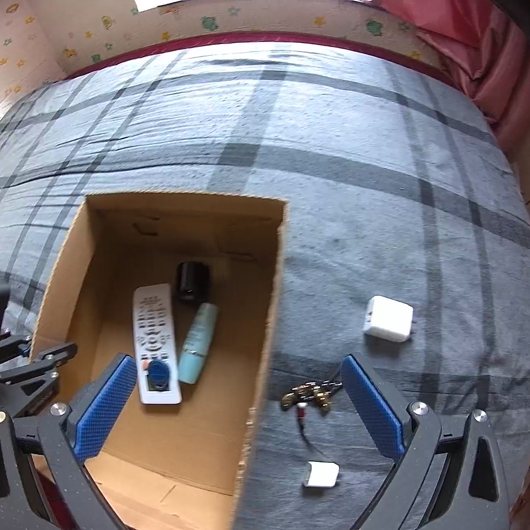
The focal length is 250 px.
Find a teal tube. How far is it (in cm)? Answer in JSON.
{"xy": [200, 334], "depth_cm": 25.2}
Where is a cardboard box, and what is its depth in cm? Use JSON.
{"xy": [168, 466], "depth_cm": 22.5}
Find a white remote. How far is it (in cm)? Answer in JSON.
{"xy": [155, 350], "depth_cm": 25.4}
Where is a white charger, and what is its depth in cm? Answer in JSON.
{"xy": [388, 319], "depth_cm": 23.6}
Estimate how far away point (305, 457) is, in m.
0.217
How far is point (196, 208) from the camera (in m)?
0.218
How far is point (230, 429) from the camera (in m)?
0.236
